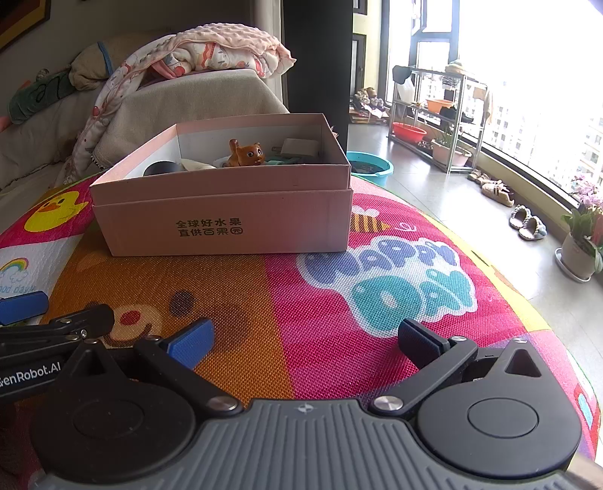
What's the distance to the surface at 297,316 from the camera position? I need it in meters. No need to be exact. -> approx. 0.16 meters
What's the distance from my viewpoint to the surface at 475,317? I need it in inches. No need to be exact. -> approx. 6 inches
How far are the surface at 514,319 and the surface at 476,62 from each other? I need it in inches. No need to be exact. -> approx. 100 inches
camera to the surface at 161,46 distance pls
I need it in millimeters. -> approx. 343 millimeters
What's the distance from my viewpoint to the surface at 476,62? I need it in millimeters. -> approx. 1609 millimeters
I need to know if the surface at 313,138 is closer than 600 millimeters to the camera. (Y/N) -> Y
